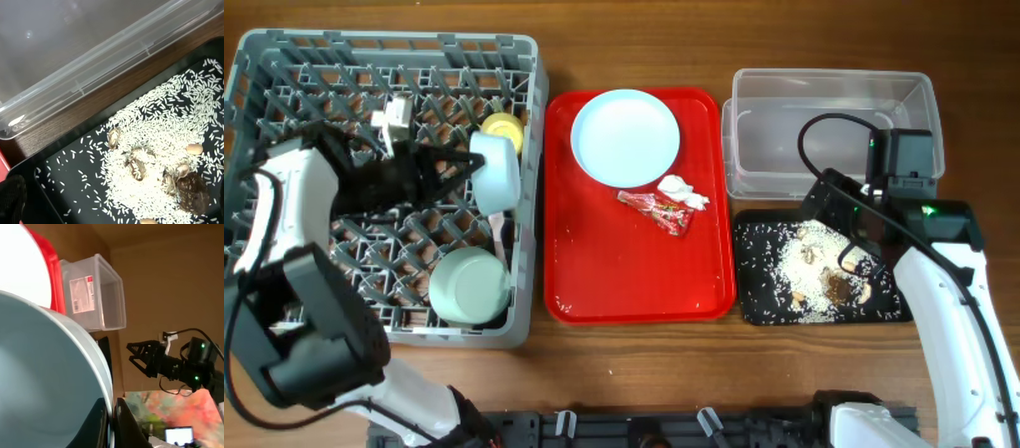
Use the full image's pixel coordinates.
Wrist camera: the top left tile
The food scraps seen at (174, 155) sits on which side of the fingers, left or right? Answer: right
tcp to the food scraps seen at (174, 155) along the approach axis, how far Answer: approximately 4.3 inches
